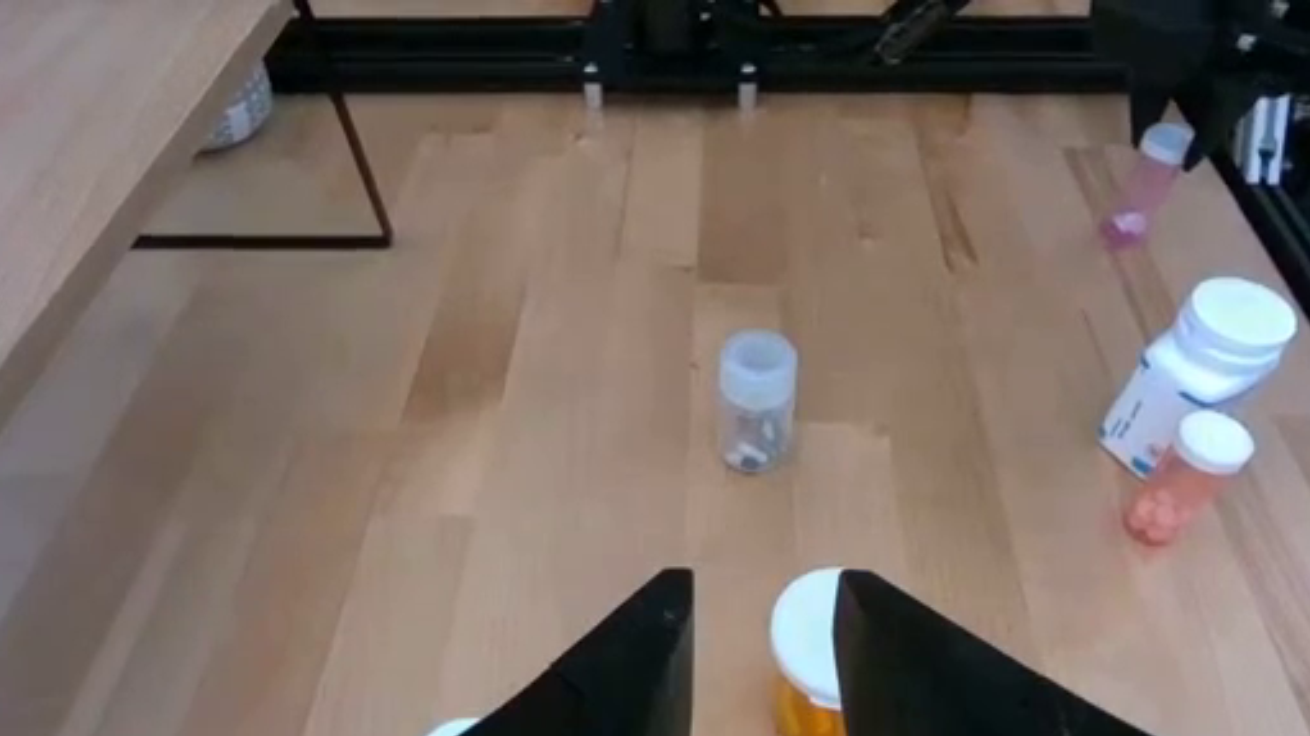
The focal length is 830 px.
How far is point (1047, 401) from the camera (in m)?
0.410
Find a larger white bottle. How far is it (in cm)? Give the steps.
Location: (1211, 357)
Opposite edges: (1128, 464), (1265, 289)
Size in pixels = √((1265 - 1128)² + (464 - 289)²) = 222 px
Real size ≈ 9.0 cm
Distance = focal length × real size / size in pixels = 830 × 9.0 / 222 = 33.6 cm
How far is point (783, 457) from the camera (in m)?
0.391
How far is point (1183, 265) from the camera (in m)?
0.472
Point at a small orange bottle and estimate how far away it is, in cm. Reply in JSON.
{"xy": [1211, 450], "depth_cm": 31.2}
